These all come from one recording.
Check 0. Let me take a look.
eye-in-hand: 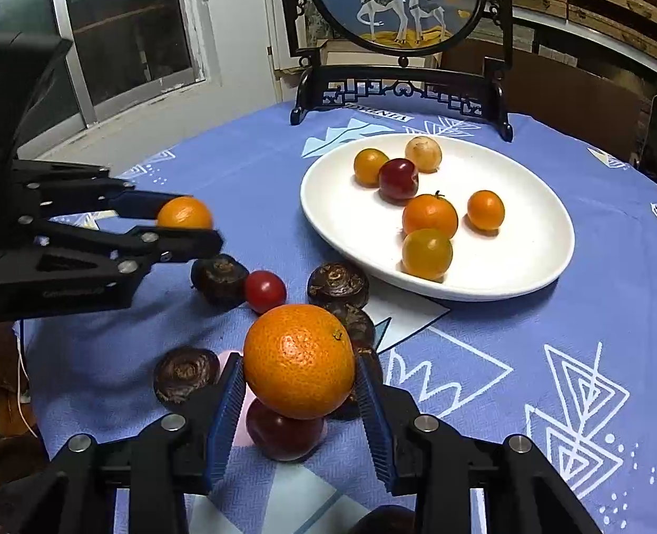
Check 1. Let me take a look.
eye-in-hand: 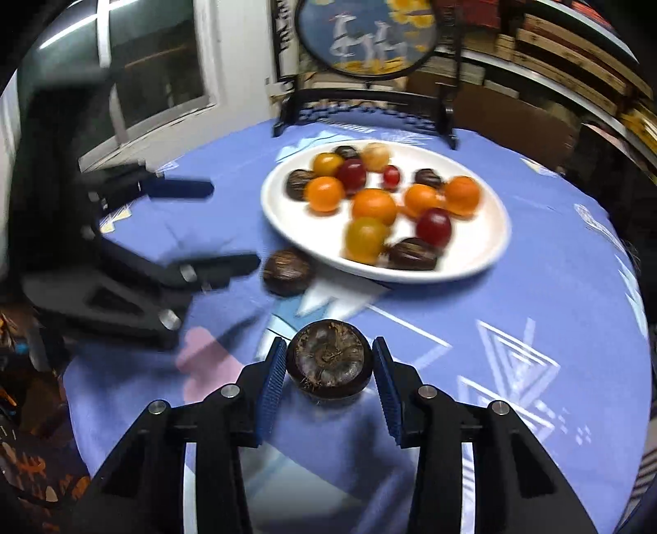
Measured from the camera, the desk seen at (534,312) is 17.0 cm away.
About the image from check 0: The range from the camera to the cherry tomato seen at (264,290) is 20.8 cm.
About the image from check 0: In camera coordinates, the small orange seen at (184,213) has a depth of 16.5 cm.
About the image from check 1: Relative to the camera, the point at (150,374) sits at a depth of 14.2 cm.
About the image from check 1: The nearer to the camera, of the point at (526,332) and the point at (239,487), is the point at (239,487).
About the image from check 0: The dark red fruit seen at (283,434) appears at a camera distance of 13.2 cm.
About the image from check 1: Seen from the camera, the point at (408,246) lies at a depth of 17.7 cm.
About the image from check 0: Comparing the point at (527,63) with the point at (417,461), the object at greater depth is the point at (527,63).
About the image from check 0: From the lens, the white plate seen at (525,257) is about 24.0 cm away.
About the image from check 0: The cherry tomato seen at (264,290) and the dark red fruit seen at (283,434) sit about 10.0 cm from each other.
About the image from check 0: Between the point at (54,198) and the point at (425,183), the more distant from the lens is the point at (425,183).
